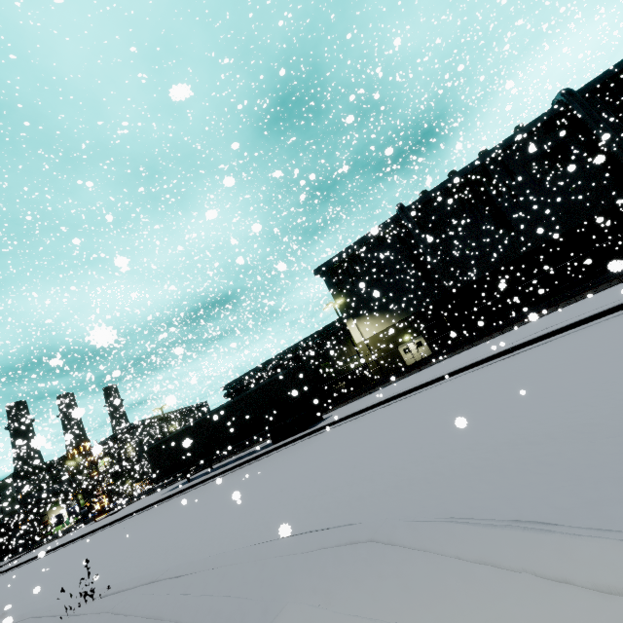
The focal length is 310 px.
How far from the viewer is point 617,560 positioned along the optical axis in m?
1.58

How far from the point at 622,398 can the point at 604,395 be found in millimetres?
343

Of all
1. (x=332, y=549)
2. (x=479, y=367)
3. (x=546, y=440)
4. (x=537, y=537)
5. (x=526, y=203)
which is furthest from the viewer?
(x=526, y=203)

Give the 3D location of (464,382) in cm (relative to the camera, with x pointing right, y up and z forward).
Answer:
(512, -236, 1041)

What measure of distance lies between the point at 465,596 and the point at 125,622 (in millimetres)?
4389

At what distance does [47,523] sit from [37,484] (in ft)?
41.8

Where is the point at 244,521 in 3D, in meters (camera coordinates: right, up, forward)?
(-1.47, -4.61, 6.85)

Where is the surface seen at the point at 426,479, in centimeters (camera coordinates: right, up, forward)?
(162, -235, 437)

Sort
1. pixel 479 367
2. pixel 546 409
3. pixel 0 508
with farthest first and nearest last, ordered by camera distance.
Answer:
pixel 0 508 → pixel 479 367 → pixel 546 409

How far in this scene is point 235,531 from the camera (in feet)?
21.3

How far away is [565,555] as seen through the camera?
1756 mm

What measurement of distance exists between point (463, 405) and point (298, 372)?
12255mm

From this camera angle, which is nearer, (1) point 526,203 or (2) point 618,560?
(2) point 618,560

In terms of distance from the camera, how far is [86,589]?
7.79 metres

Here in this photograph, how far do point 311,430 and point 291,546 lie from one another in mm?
13444

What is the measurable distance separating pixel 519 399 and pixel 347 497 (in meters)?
3.68

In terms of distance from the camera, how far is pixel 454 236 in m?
33.5

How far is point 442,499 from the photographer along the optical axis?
3.64m

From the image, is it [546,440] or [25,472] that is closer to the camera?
[546,440]

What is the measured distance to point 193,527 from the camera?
8.84m

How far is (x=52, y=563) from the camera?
17.1 meters

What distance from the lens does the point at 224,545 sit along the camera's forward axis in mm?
5902

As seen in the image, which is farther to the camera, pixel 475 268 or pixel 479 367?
pixel 475 268
